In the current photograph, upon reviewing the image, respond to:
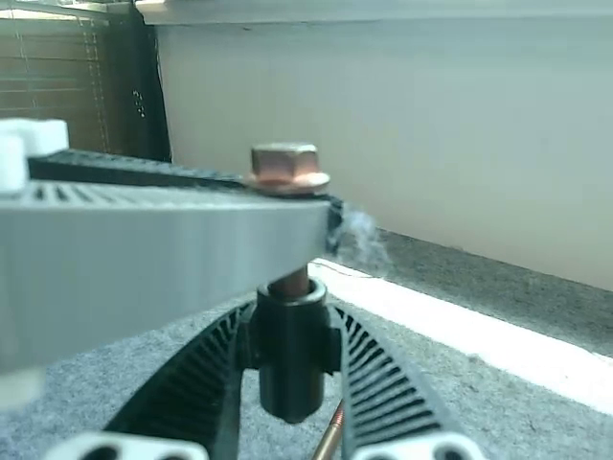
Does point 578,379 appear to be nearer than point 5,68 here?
Yes

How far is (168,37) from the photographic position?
692 millimetres

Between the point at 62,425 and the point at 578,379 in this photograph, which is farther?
the point at 578,379

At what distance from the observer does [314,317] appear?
115 millimetres

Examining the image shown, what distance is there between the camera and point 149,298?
0.064m

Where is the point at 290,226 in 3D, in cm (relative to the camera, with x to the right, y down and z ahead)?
(-0.5, -0.1, 8.7)

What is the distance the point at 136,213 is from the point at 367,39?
1.590 feet

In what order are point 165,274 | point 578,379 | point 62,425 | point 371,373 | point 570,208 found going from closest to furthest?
point 165,274 < point 371,373 < point 62,425 < point 578,379 < point 570,208

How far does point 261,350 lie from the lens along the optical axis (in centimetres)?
11.9

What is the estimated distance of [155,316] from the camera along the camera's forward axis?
0.065 metres

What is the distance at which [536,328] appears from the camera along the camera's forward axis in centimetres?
36.9

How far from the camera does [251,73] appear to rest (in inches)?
24.09

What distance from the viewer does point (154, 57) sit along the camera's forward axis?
0.720m

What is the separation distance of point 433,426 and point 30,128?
0.106m

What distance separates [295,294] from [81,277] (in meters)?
0.063

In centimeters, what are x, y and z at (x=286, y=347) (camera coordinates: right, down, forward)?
(-0.8, 3.1, 11.5)

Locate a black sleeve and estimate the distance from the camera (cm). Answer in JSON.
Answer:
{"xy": [289, 356], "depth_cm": 11.6}

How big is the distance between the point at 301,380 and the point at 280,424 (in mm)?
179
